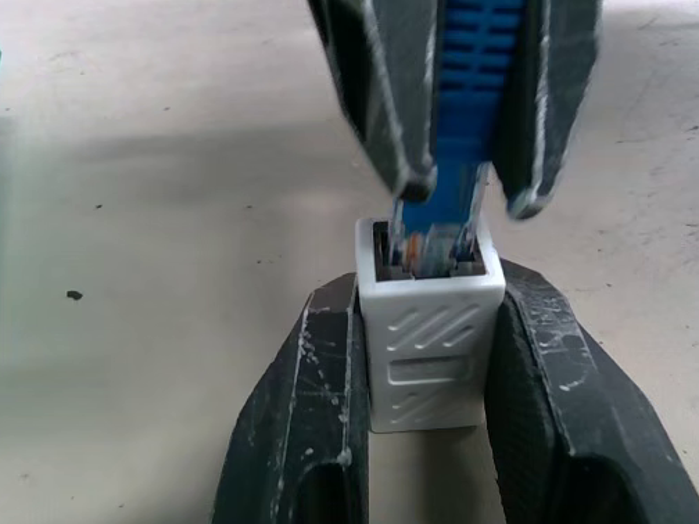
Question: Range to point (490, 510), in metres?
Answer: Its depth is about 0.082 m.

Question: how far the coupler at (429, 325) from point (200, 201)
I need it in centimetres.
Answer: About 8.3 cm apart.

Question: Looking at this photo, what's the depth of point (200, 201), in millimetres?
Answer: It's about 139 mm away.

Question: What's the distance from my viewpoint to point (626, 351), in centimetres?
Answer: Looks like 9.8 cm.

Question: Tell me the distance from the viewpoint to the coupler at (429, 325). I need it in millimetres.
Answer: Roughly 77 mm from the viewpoint.

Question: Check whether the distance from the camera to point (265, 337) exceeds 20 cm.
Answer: No.

